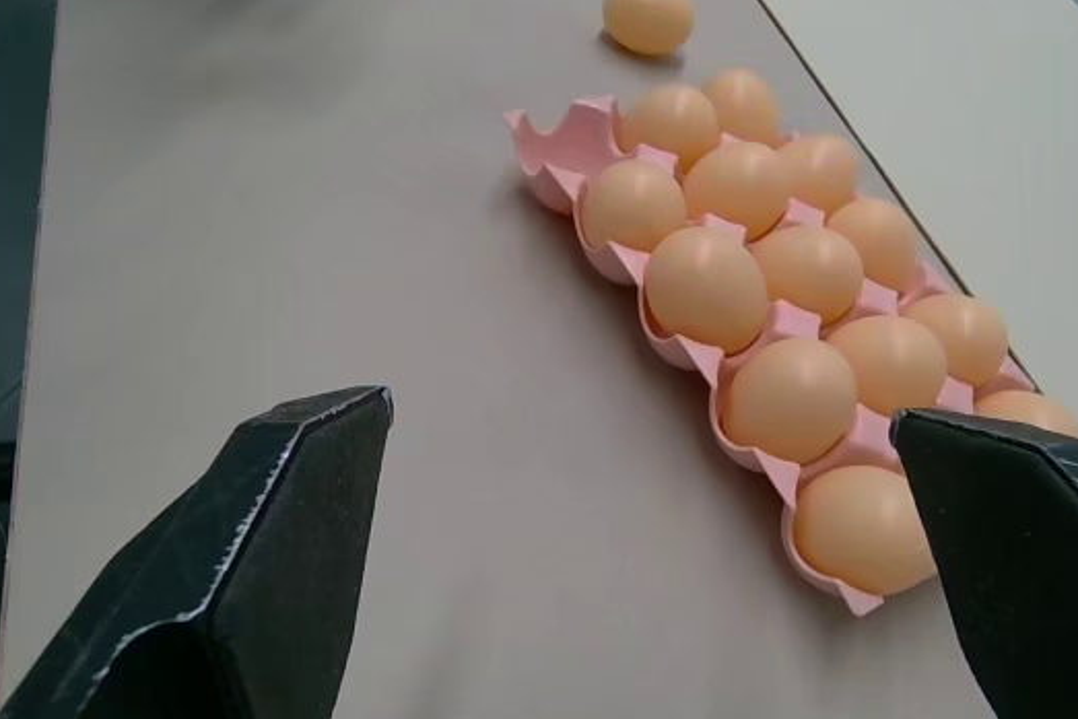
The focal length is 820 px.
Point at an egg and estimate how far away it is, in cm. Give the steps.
Pixel: (705, 289)
Edge pixels: (648, 267), (768, 306)
Apparent size = sqrt((768 - 648)^2 + (306 - 267)^2) = 126 px
Real size ≈ 4.3 cm
Distance = focal length * real size / apparent size = 820 * 4.3 / 126 = 28.0 cm
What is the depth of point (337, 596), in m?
0.082
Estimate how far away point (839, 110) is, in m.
0.460
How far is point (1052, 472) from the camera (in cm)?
7.1
